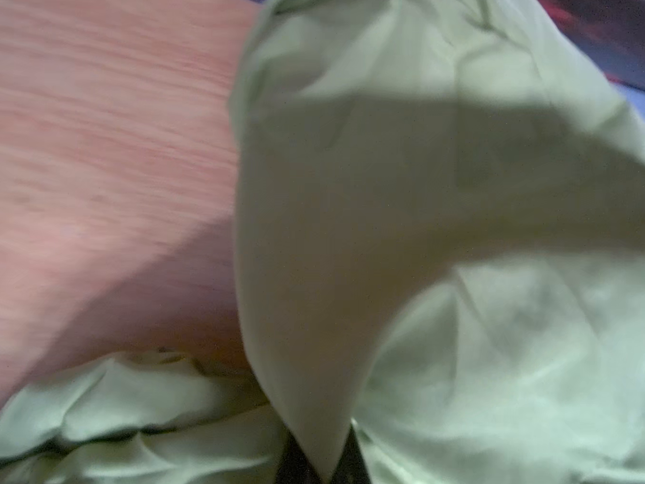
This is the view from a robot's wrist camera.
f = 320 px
What's the camera depth reading for the point at (90, 270)?
=> 152 mm
How distant is the point at (106, 346) from the point at (153, 307)?
=> 27 mm
Range to the point at (106, 346)?
=> 152 mm
What distance is the point at (30, 76) from the camera at?
=> 154 mm
I'd like the distance from the camera to the point at (136, 71).
=> 160 mm
Depth estimate for the point at (153, 307), please.
=> 155 mm
In this picture, how far from the camera is the point at (77, 113)?
=> 155 mm
